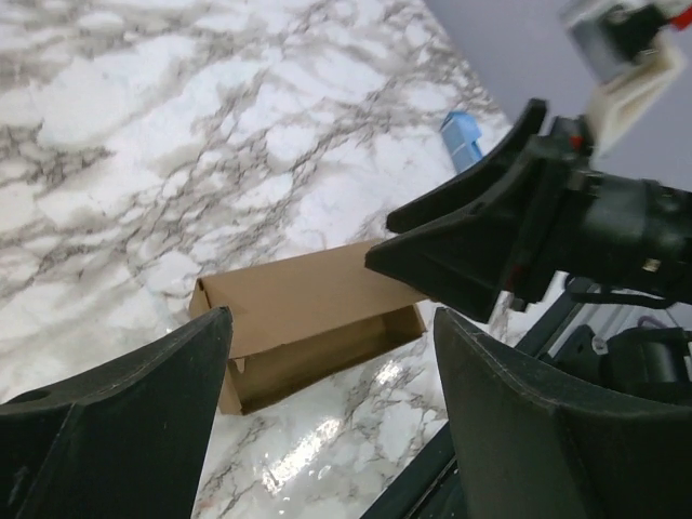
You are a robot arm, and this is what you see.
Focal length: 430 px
Question: How much approach distance remains between the fingertips and the cardboard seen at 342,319?
Answer: 6 cm

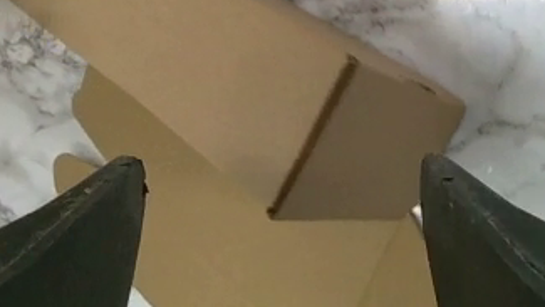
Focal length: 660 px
Question: How much approach distance remains between the fingertips and the cardboard seen at 285,304?
Answer: 4 cm

